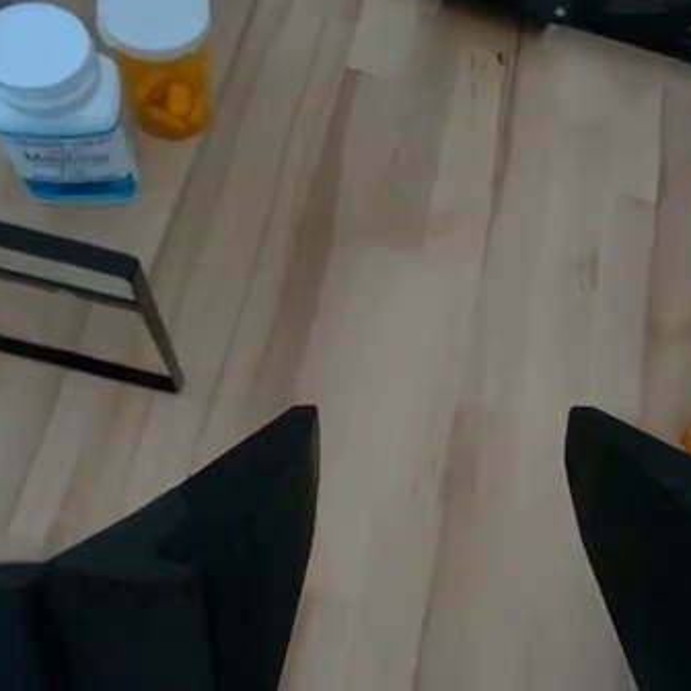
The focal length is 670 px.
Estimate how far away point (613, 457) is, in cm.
8.8
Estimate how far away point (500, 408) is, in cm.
47.1
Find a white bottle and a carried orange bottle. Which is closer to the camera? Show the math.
White bottle: at (52, 103), depth ≈ 24.1 cm
Carried orange bottle: at (153, 3), depth ≈ 27.5 cm
Comparison: 24.1 < 27.5
Closer to the camera: white bottle
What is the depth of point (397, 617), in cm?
41.1
